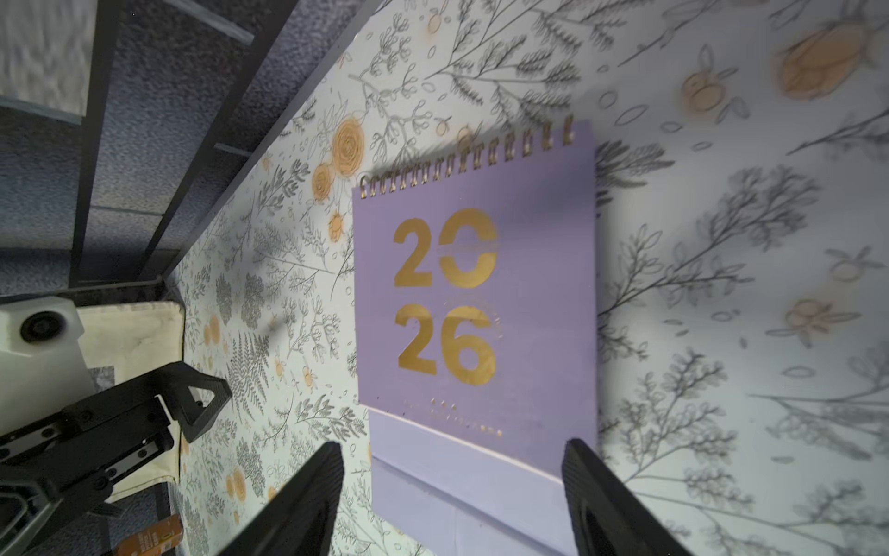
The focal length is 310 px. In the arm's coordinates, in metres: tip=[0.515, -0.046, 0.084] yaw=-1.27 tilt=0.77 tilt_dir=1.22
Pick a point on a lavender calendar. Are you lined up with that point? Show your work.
Lavender calendar: pixel (477, 226)
Where the gripper would land, going straight down: (524, 401)
Offset right in the picture ≈ -0.024 m
Offset up in the picture ≈ 0.072 m
Picture right, in the arm's axes = (cos(yaw), sin(yaw)) = (cos(-1.27), sin(-1.27)) = (0.296, -0.955)
Picture up, in the arm's axes = (-sin(yaw), cos(yaw)) = (0.955, 0.296)
Move = offset right × picture right + offset up × picture up = -0.024 × (0.296, -0.955) + 0.072 × (0.955, 0.296) = (0.062, 0.044) m
Goal = tip + move = (0.515, -0.046) + (0.062, 0.044) = (0.577, -0.002) m
Distance to move = √(0.062² + 0.044²) = 0.076 m
Lined up (within 0.02 m)? 0.076 ≥ 0.02, so no
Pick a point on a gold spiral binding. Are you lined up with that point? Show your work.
Gold spiral binding: pixel (418, 170)
Where the gripper would land, going straight down: (524, 401)
Offset right in the picture ≈ -0.061 m
Offset up in the picture ≈ 0.104 m
Picture right, in the arm's axes = (cos(yaw), sin(yaw)) = (cos(-1.27), sin(-1.27)) = (0.296, -0.955)
Picture up, in the arm's axes = (-sin(yaw), cos(yaw)) = (0.955, 0.296)
Move = offset right × picture right + offset up × picture up = -0.061 × (0.296, -0.955) + 0.104 × (0.955, 0.296) = (0.081, 0.089) m
Goal = tip + move = (0.515, -0.046) + (0.081, 0.089) = (0.596, 0.043) m
Distance to move = √(0.081² + 0.089²) = 0.120 m
Lined up (within 0.02 m)? 0.120 ≥ 0.02, so no
